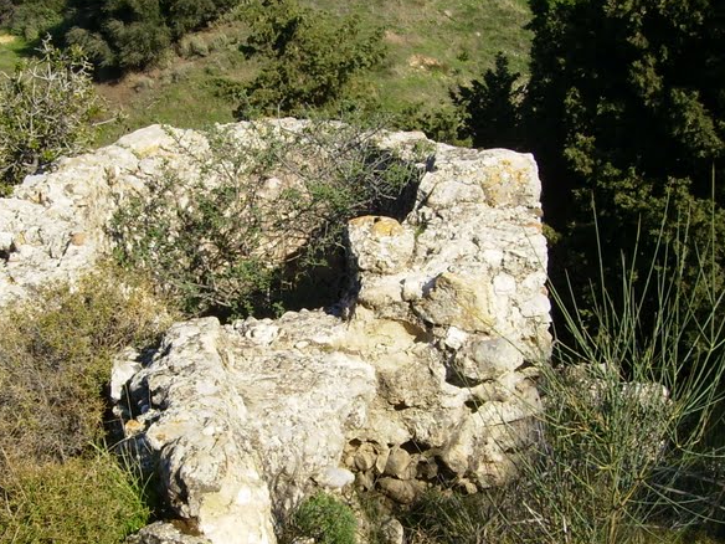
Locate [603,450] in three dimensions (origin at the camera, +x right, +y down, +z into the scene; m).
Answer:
(1.11, 0.83, 4.21)

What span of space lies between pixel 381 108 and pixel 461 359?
19.4 feet

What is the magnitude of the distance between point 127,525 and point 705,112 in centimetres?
649

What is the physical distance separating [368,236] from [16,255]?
9.44ft

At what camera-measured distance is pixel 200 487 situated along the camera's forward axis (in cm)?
450

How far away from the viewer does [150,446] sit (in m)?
4.81

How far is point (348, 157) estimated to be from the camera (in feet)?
27.0

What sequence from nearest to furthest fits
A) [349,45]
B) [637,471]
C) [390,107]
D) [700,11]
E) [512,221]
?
[637,471]
[512,221]
[700,11]
[349,45]
[390,107]

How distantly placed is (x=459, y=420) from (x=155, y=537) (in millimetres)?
2555

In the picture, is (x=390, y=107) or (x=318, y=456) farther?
(x=390, y=107)

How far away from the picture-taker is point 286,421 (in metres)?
5.47

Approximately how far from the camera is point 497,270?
21.4ft

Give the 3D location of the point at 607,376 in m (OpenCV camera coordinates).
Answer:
(1.10, 0.48, 4.15)

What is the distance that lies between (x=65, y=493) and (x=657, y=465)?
2.87 metres

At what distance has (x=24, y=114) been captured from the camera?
8.85 m

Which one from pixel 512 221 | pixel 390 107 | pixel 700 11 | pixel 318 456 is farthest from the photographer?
pixel 390 107

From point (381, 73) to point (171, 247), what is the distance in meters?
12.0

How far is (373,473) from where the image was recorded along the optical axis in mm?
6319

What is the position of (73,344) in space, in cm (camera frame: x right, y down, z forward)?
(-198, 50, 598)

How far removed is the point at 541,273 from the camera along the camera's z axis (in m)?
6.50

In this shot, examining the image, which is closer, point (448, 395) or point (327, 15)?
point (448, 395)

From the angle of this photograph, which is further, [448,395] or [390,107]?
[390,107]

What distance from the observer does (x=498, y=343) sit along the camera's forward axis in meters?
6.16
